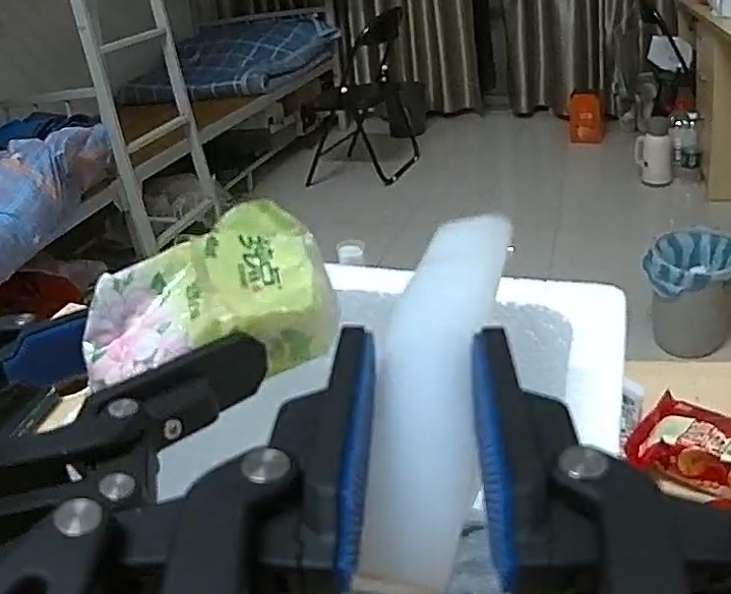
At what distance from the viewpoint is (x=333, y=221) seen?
2.491 m

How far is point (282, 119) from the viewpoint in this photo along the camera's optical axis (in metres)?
3.108

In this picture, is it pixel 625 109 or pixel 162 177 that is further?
pixel 625 109

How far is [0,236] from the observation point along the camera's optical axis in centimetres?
129.0

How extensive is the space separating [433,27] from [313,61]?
754 mm

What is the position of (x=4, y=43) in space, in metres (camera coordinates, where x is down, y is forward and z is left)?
(-1.044, 2.290, 1.658)

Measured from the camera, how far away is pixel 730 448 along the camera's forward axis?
0.988ft

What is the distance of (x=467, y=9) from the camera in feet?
10.657

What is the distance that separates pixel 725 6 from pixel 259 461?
99.10 inches

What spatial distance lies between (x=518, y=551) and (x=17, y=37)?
3.029 meters

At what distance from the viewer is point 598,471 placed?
0.255 feet

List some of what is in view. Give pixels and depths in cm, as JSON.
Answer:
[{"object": "red snack bag", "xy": [716, 449], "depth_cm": 29.4}, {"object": "box", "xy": [563, 316], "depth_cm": 22.6}]

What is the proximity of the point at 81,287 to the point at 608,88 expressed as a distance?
279.5 centimetres

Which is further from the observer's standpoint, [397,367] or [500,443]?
[397,367]

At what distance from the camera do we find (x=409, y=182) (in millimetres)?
2769

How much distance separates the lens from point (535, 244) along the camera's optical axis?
211.0 centimetres

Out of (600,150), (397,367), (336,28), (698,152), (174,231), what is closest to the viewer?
(397,367)

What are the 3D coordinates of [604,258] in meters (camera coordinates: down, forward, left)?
(-0.110, 1.958, -0.787)
